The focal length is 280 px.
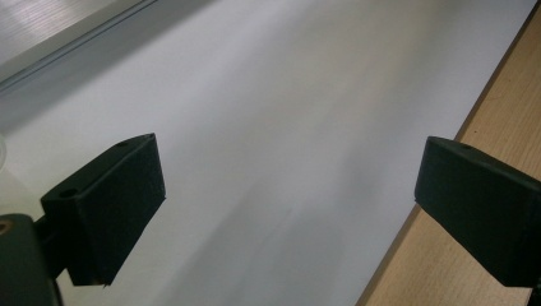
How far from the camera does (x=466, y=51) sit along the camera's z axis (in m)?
0.191

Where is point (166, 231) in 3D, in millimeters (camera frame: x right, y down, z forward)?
(-50, 38, 133)

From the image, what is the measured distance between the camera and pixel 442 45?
7.70 inches

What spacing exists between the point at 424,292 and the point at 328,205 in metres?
0.056

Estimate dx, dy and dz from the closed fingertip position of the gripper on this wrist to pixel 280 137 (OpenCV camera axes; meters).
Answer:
(0.001, -0.005, 0.051)

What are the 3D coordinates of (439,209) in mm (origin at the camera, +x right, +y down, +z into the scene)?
(52, 17, 84)

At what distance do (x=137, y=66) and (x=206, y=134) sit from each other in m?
0.083

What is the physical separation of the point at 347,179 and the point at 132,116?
0.440ft

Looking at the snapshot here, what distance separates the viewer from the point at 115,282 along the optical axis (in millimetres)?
121

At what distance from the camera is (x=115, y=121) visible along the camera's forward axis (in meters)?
0.170

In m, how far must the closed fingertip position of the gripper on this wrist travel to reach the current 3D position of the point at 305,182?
0.043

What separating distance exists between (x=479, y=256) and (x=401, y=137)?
0.094 metres

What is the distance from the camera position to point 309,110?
0.169m

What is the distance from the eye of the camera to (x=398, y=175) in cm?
14.3

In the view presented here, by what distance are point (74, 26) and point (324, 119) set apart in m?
0.192

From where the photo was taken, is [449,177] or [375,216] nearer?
[449,177]

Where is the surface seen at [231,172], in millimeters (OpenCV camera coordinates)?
(-21, 10, 148)

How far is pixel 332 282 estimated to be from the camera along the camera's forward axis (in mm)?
118

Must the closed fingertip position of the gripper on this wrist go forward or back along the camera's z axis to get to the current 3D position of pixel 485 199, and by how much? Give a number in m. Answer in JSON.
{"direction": "back", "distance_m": 0.038}

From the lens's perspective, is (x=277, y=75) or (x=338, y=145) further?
(x=277, y=75)

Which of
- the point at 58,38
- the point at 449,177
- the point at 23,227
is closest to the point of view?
the point at 23,227

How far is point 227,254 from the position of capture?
0.413 ft

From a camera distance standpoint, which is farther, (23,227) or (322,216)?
(322,216)

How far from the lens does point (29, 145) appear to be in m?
0.163

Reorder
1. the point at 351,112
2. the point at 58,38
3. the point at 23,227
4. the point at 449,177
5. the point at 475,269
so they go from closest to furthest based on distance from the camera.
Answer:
the point at 23,227 → the point at 449,177 → the point at 475,269 → the point at 351,112 → the point at 58,38

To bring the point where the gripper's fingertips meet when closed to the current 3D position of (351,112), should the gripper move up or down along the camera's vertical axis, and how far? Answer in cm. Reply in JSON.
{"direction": "up", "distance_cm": 2.0}

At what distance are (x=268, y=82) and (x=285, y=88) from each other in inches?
0.49
